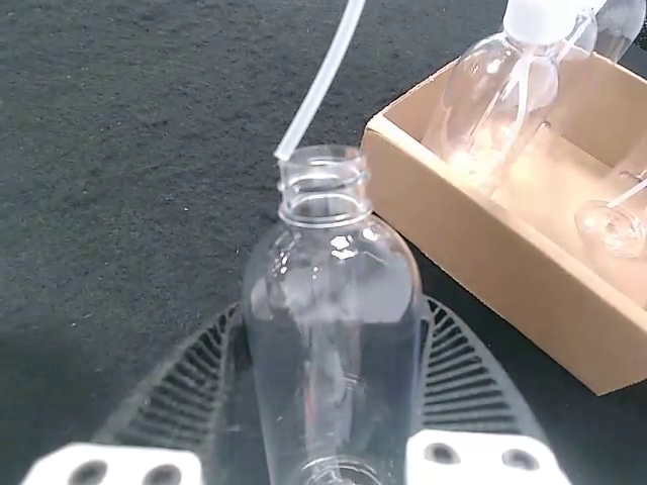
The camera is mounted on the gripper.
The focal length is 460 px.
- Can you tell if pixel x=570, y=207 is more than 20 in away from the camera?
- Nope
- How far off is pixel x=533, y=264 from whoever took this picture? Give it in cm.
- It's roughly 19.0 cm from the lens.
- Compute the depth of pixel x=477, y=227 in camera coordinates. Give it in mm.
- The camera is 201 mm from pixel x=477, y=227.
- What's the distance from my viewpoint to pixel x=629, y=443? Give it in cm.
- Its depth is about 19.1 cm.
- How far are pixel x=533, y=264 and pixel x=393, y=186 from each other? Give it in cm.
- Approximately 7.0 cm.
